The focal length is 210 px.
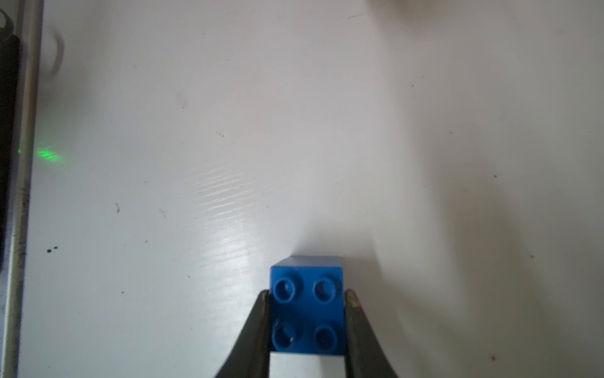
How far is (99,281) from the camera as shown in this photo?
0.132 metres

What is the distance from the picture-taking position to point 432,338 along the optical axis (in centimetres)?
11.1

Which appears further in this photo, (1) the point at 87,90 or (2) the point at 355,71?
(1) the point at 87,90

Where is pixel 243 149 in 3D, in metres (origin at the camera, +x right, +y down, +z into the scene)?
(-0.041, -0.022, 0.139)

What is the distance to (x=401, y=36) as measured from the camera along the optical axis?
143mm

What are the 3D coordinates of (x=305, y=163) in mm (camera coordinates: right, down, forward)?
(-1, -13, 133)

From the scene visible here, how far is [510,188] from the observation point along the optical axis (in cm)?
11.9

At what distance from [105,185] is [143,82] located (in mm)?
74

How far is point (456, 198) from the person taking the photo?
0.121m

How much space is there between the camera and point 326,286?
0.286 feet

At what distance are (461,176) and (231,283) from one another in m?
0.147

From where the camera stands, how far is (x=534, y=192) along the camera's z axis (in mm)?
118

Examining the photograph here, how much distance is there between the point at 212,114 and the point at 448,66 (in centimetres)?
15.9

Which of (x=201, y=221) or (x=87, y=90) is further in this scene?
(x=87, y=90)

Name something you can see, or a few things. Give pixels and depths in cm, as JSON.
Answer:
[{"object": "blue brick", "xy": [307, 314], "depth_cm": 8.5}]

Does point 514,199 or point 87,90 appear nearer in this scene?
point 514,199

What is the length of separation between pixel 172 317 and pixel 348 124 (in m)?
0.153

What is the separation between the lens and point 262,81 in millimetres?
147
